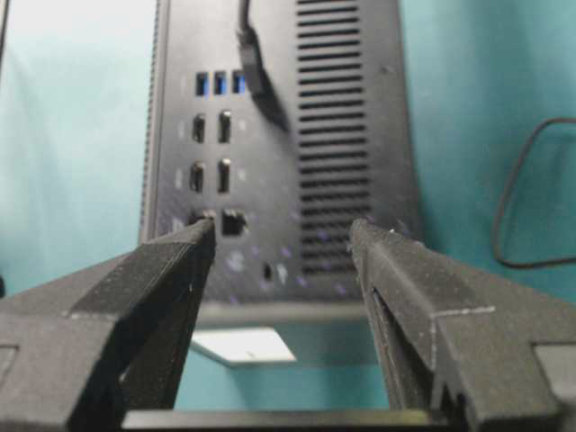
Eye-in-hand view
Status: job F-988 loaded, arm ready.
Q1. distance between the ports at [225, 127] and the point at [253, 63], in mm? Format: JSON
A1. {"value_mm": 34}

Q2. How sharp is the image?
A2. Somewhat blurry

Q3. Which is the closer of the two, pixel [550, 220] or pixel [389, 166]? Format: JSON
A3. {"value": "pixel [389, 166]"}

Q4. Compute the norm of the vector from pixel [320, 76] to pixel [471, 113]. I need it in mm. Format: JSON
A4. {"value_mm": 233}

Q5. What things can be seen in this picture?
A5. A black device with ports and vent slots, dark cables, a small pale flat piece, a teal surface and two dark gripper fingers are in view.

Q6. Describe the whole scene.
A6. A black electronic device with rows of ports and vent slots lies on a teal surface, with a dark cable running over its top. Two dark gripper fingers reach in from the bottom of the view. Another thin cable curves along the right side.

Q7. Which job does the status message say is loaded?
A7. The loaded job is F-988.

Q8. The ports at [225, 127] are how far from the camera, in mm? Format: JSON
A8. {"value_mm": 263}

